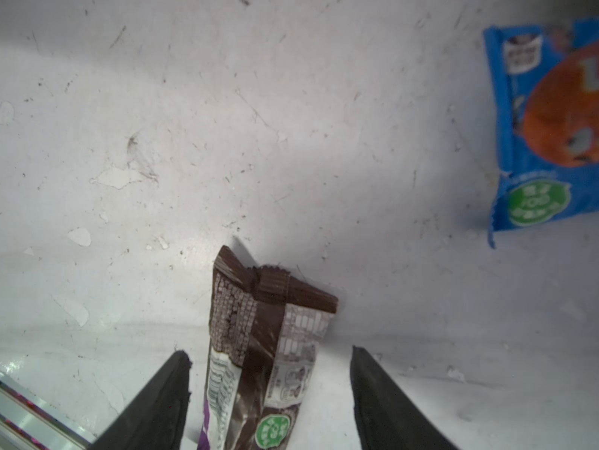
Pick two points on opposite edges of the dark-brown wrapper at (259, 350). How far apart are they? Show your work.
Physical size ≈ 4.8 cm
Edge pixels: (208, 347), (315, 354)
Size in pixels = √((315 - 208)² + (354 - 347)²) = 107 px
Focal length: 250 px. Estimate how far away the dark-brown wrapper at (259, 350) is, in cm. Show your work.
Depth = focal length × physical size / size in pixels = 250 × 4.8 / 107 = 11.2 cm
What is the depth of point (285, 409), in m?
0.109
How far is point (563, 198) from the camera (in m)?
0.078
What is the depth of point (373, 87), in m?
0.100
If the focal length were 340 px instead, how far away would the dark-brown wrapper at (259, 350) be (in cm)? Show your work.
Depth = focal length × physical size / size in pixels = 340 × 4.8 / 107 = 15.3 cm
